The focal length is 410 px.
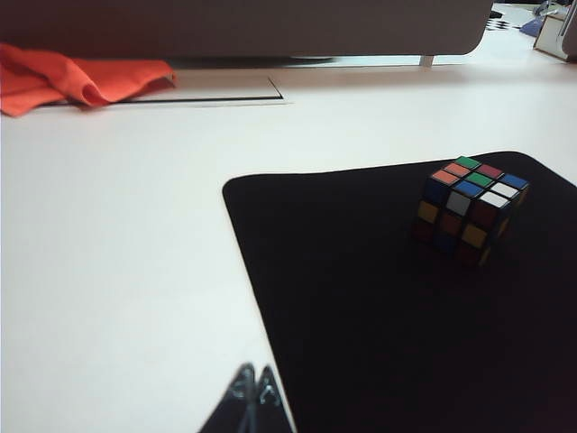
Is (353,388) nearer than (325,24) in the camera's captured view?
Yes

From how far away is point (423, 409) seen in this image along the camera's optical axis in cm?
22.4

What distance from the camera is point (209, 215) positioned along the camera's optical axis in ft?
1.16

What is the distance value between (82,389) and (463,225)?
0.881 ft

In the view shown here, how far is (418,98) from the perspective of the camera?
24.81 inches

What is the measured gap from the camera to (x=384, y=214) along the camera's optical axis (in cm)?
37.1

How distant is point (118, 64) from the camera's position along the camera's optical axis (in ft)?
1.94

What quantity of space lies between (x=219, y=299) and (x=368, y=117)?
0.37 meters

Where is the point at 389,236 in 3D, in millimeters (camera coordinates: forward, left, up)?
(344, -78, -16)

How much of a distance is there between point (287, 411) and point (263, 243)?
13.7 centimetres

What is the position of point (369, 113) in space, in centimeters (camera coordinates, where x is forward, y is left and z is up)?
(57.0, -10.2, 14.5)

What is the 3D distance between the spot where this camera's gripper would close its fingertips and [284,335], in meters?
0.17

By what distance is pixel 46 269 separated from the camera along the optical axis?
11.45 inches

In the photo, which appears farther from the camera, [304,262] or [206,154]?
[206,154]

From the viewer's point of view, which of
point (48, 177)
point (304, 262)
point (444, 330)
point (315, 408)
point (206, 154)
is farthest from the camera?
point (206, 154)

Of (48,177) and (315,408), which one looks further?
(48,177)

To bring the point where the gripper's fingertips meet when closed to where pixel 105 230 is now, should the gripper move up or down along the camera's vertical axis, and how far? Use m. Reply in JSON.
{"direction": "up", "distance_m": 0.028}

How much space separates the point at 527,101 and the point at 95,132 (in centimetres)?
63.2

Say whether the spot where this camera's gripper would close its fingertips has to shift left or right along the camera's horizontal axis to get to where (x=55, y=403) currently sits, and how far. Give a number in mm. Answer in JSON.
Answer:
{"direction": "left", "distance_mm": 117}

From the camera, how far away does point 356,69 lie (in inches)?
28.56

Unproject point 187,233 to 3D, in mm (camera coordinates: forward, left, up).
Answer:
(333, 89, -13)

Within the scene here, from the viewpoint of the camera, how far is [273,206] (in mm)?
368

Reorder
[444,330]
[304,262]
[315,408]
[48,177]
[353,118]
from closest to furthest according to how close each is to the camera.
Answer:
1. [315,408]
2. [444,330]
3. [304,262]
4. [48,177]
5. [353,118]

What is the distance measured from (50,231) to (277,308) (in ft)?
0.63

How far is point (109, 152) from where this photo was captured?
42.8cm

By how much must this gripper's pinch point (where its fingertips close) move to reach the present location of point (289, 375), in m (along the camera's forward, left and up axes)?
(0.140, -0.006, -0.053)

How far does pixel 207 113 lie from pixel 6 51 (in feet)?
0.93
